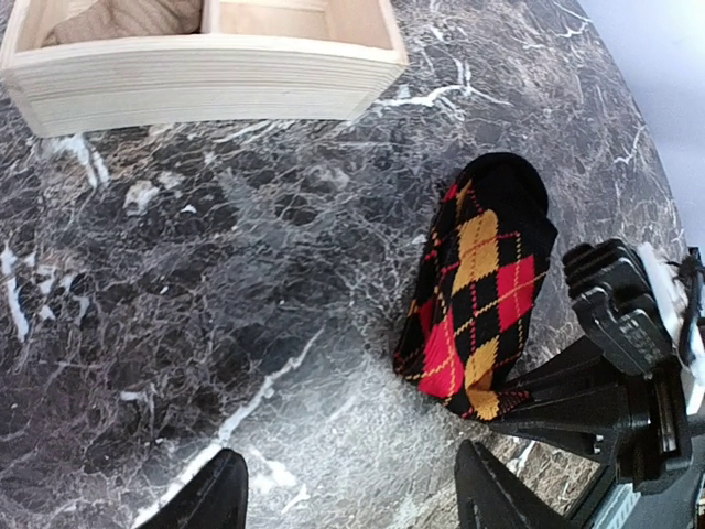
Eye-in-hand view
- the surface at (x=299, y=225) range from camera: 17 cm
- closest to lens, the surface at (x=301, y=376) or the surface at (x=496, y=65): the surface at (x=301, y=376)
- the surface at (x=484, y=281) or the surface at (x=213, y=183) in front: the surface at (x=213, y=183)
